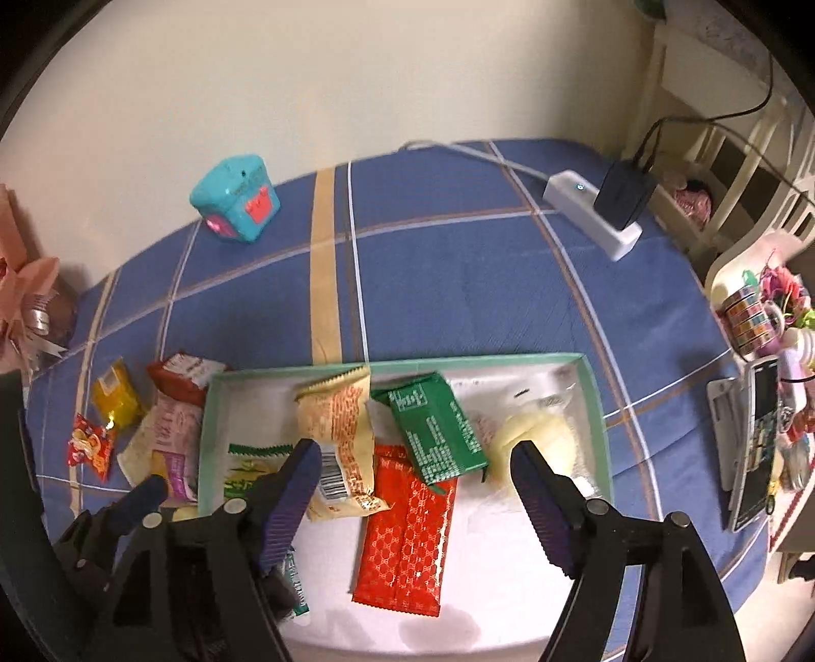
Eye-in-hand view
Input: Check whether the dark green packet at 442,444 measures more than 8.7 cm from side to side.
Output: No
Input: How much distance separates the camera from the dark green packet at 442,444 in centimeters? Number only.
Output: 17.9
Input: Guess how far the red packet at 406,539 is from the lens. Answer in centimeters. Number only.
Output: 18.0
